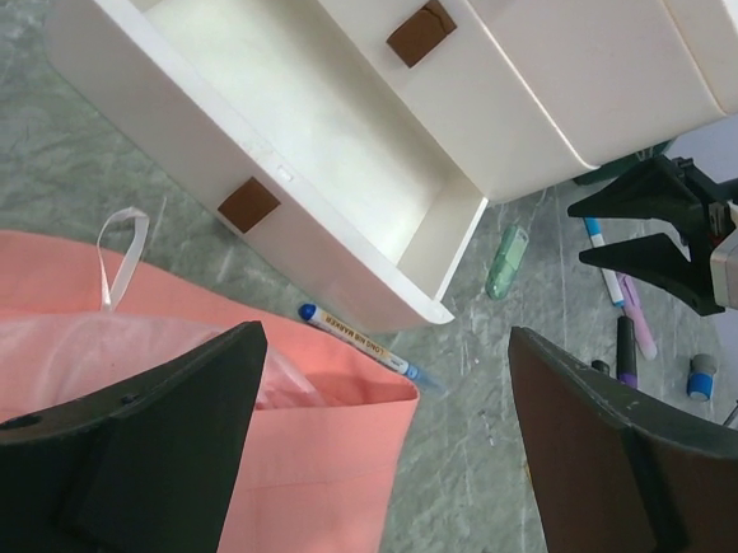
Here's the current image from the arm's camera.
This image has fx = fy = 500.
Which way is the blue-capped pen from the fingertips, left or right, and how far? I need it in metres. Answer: 0.025 left
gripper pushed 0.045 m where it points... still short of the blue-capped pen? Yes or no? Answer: Yes
